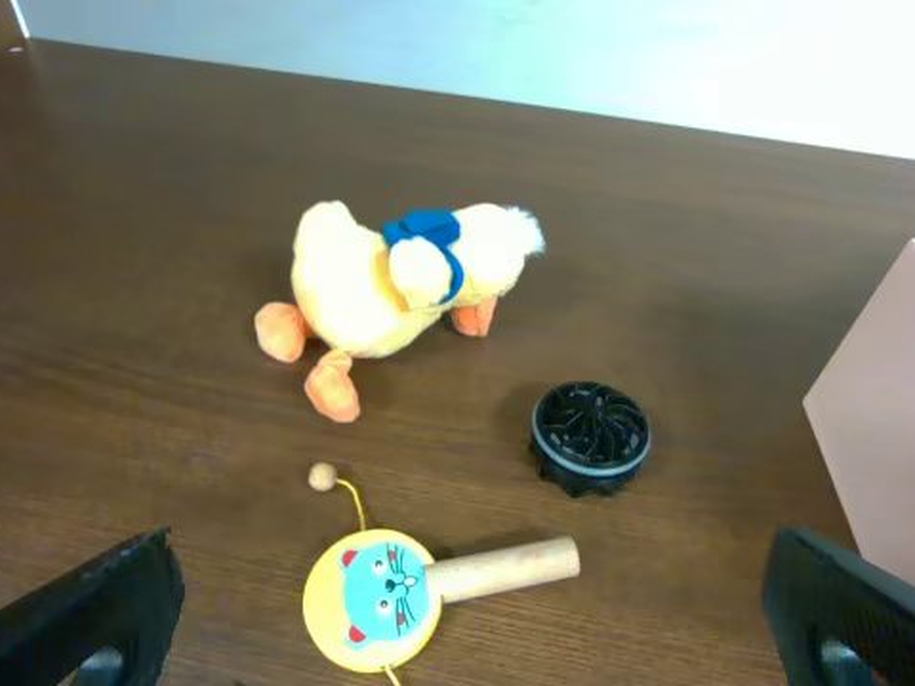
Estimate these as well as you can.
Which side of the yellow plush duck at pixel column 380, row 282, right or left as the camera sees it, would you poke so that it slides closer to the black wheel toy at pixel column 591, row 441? left
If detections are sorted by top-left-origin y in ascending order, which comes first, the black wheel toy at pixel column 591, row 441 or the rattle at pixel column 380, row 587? the black wheel toy
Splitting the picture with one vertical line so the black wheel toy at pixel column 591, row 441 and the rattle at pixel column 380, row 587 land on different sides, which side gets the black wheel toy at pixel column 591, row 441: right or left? right
